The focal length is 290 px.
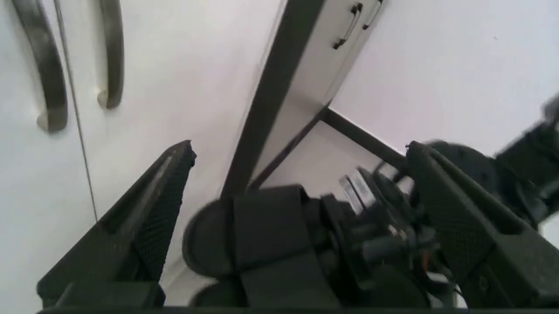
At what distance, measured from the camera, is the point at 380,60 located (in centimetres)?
115.7

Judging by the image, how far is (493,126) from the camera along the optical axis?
1.107m

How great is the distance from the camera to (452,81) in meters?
1.090

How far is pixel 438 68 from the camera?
42.83 inches

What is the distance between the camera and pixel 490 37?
38.53 inches

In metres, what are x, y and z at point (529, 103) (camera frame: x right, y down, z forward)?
(0.928, -0.211, 1.024)

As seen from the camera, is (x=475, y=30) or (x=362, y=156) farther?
(x=362, y=156)

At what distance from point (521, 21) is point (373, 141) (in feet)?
2.153

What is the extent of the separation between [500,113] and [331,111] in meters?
0.664

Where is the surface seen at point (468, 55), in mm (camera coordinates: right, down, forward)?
(705, -387, 1028)

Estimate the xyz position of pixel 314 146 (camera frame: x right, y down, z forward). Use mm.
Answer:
(165, -61, 1254)

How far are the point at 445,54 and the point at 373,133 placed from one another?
42.2cm

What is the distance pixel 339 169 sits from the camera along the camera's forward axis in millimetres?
1219

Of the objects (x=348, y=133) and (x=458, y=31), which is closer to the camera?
(x=458, y=31)

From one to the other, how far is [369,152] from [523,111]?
1.962 ft

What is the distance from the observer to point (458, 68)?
105.9 centimetres

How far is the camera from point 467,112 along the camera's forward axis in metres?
1.122

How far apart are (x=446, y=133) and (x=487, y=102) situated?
181 millimetres

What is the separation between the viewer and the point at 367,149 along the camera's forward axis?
1381 mm

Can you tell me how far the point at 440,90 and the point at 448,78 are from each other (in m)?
0.053
